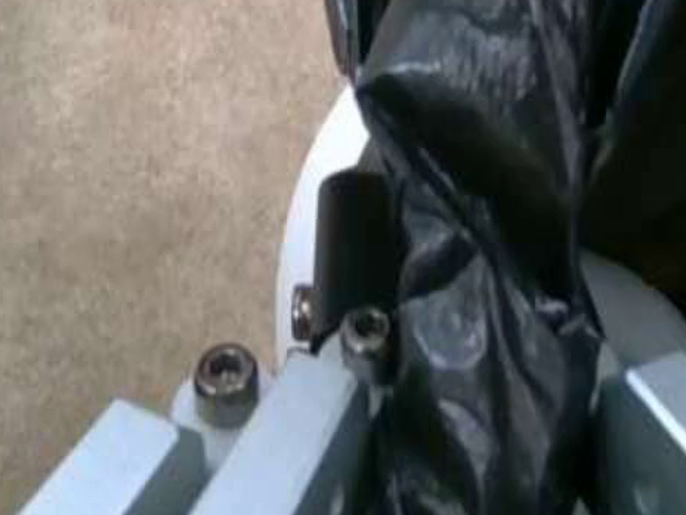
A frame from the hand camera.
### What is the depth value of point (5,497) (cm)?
I'd say 40.4 centimeters.

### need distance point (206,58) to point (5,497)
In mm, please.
Close to 267 millimeters.

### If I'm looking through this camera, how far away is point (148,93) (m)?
Point (148,93) sits about 0.527 meters away.

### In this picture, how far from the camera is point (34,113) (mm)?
It's roughly 506 millimeters from the lens.

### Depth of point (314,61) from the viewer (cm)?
About 56.1 centimeters from the camera.

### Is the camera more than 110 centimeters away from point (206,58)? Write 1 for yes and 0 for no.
0

